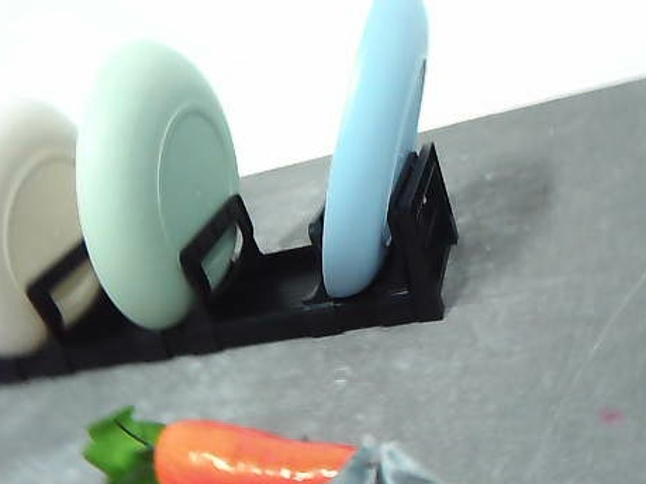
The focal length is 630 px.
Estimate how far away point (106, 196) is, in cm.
36.2
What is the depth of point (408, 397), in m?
0.354
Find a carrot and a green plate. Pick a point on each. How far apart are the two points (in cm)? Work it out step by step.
Carrot: at (192, 460), depth ~ 31.1 cm
Green plate: at (158, 165), depth ~ 39.2 cm
Gap in the image plane ~ 17.2 cm
Depth gap = 39.2 - 31.1 = 8.1 cm
Straight-line distance = sqrt(gap in the image plane**2 + depth gap**2) = sqrt(17.2**2 + 8.1**2) = 19.0 cm
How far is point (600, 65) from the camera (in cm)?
68.0
